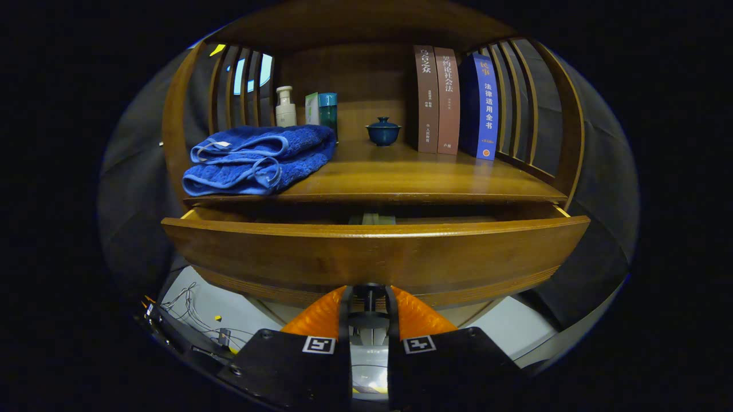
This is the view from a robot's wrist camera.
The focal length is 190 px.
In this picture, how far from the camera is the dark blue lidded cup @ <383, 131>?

Roughly 32.7 cm.

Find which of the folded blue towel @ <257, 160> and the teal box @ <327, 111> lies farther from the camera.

The farther one is the teal box.

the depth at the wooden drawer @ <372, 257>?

Its depth is about 11.7 cm.

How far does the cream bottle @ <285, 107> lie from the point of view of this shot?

The camera is 29.9 cm from the cream bottle @ <285, 107>.

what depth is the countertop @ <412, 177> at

18.9 cm.

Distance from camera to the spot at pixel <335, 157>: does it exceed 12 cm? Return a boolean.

True

